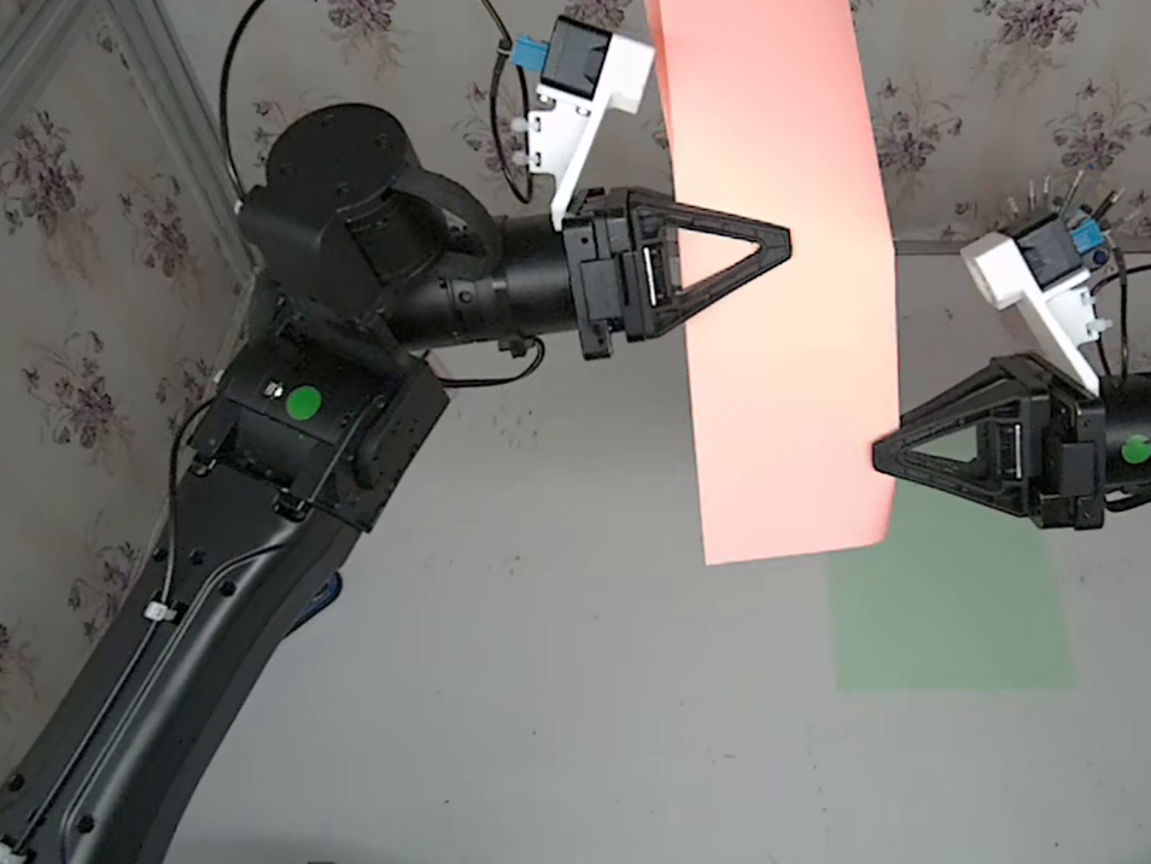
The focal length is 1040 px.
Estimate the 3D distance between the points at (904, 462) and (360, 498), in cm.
25.7
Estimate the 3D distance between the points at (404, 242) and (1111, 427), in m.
0.324
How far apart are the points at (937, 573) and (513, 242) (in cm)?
62.4
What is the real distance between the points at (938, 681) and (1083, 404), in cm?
50.3
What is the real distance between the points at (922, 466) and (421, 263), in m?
0.259
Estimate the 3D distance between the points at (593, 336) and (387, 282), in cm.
8.9
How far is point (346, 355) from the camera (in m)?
0.475
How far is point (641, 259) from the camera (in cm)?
47.6
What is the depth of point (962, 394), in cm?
52.9
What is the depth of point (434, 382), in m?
0.463
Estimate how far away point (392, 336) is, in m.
0.442
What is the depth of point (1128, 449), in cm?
50.3
